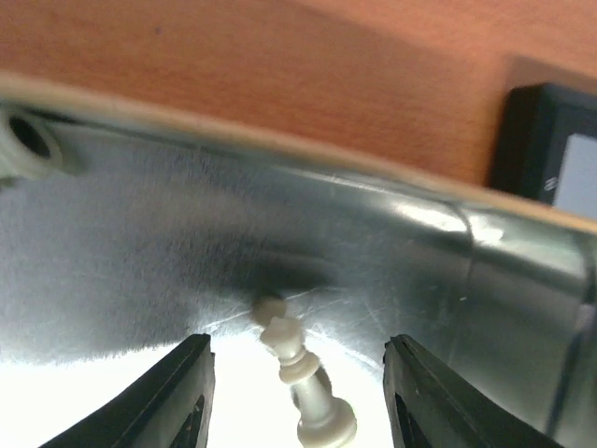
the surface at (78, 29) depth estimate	9 centimeters
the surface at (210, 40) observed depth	10 centimeters
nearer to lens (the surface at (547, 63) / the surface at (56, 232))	the surface at (56, 232)
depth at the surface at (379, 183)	11 centimeters
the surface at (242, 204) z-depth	10 centimeters
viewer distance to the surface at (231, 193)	10 centimeters
